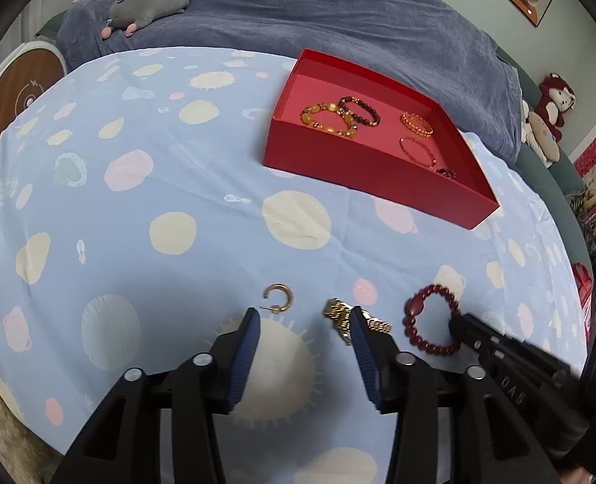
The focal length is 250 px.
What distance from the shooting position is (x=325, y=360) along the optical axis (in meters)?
0.136

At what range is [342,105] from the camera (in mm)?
290

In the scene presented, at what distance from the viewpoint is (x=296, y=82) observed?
1.002ft

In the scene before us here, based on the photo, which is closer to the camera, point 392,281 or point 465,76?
point 392,281

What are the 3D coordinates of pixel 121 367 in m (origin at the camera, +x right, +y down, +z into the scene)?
(-0.104, 0.072, 0.101)

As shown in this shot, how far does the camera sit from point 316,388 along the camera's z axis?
0.411 feet

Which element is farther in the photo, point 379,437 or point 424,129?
point 424,129

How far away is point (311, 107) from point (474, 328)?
280 mm

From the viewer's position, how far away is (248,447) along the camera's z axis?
0.323 ft

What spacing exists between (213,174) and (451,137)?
0.328 meters

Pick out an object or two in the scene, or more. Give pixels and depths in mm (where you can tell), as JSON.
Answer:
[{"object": "cloth", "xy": [183, 188], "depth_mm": 172}, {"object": "gold link watch", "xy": [340, 311], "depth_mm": 150}, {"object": "gold hoop earring", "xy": [278, 298]}]

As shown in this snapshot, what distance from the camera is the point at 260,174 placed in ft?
0.645

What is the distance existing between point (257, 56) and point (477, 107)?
3.580 ft

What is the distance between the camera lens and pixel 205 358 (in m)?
0.076

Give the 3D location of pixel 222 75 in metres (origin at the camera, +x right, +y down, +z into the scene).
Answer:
(-0.109, -0.239, 0.283)

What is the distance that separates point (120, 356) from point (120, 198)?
11.7 cm

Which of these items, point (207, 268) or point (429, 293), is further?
point (429, 293)

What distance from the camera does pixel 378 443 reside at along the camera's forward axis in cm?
11.1
